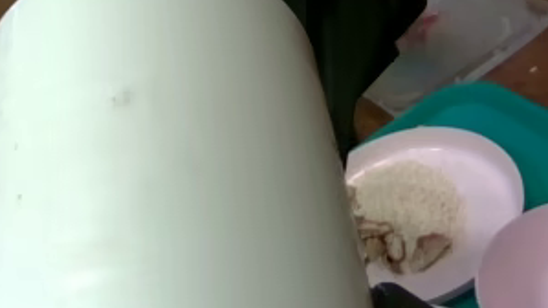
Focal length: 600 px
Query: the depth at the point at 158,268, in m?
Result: Depth: 0.071 metres.
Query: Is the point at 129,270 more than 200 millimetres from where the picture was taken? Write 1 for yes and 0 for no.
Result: 0
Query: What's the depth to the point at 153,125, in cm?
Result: It's about 8.2 centimetres away.
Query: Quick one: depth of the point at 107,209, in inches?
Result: 2.9 inches or so.
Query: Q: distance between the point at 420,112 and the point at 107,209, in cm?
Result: I'd say 56.5 centimetres.
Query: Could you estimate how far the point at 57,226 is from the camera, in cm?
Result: The depth is 7.4 centimetres.
